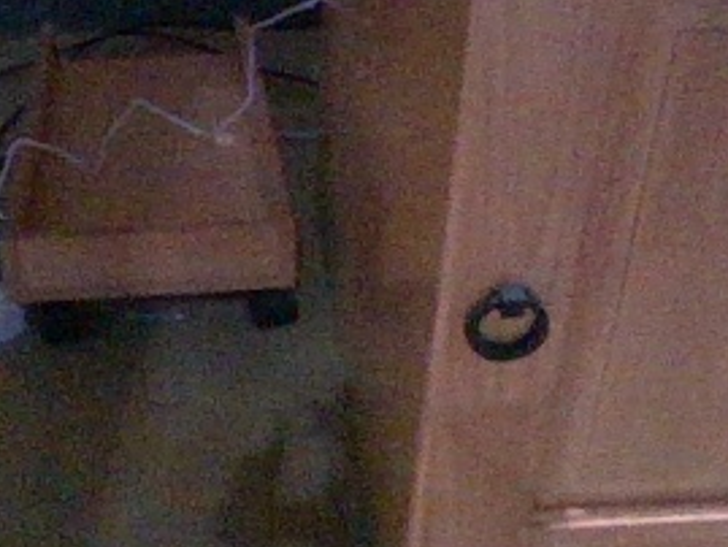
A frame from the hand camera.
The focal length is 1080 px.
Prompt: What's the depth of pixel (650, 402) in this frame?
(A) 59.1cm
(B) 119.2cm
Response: A

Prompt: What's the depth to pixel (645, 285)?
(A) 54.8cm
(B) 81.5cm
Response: A

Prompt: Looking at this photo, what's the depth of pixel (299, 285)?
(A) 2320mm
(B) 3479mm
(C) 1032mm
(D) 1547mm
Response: C

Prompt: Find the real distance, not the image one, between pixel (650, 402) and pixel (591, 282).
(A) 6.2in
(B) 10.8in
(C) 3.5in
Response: C

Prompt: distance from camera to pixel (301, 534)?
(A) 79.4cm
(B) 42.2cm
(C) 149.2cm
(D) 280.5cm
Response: A

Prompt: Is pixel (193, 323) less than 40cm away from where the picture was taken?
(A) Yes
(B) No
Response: B

